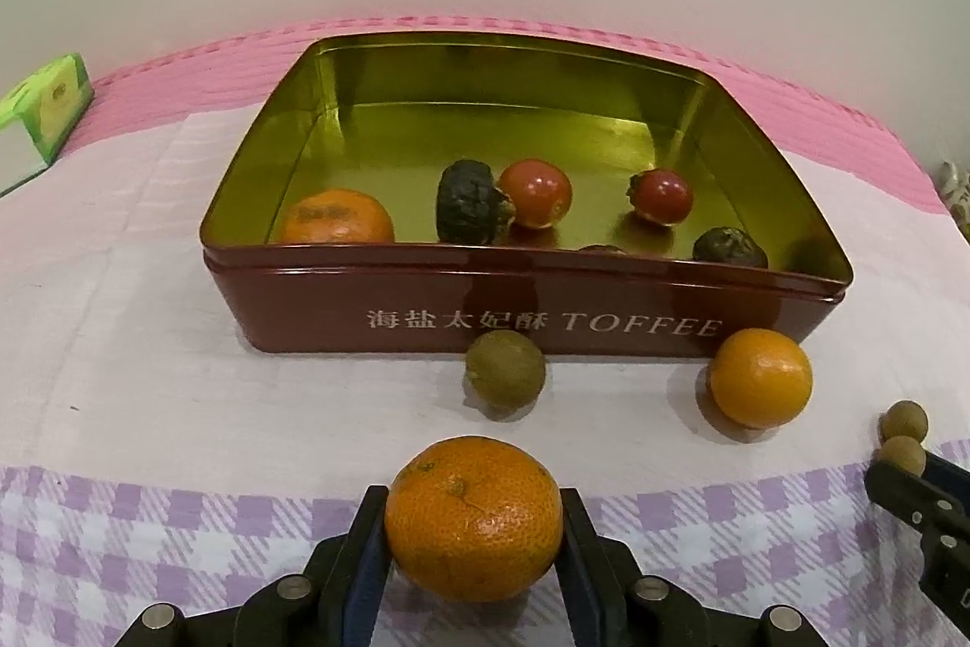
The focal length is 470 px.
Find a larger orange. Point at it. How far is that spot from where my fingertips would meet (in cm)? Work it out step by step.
Where the fingertips would meet: pixel (467, 497), depth ≈ 13.1 cm
Larger orange: pixel (474, 508), depth ≈ 9.3 cm
Ahead = object depth - fingertip depth = 9.3 - 13.1 = -3.8 cm
Right of the fingertips ≈ 0.2 cm
Down from the fingertips ≈ -0.7 cm
Distance = √(ahead² + right² + down²) = √((-3.8)² + 0.2² + (-0.7)²) = 3.9 cm
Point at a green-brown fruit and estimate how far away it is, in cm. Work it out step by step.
Position in the image: (503, 365)
Opposite edges: (476, 339), (534, 398)
Apparent size = √((534 - 476)² + (398 - 339)²) = 83 px
Actual size ≈ 2.5 cm
Distance from the camera = focal length · actual size / apparent size = 470 · 2.5 / 83 = 14.2 cm
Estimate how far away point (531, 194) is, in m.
0.173
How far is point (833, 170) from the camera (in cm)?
26.8
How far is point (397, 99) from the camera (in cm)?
23.9
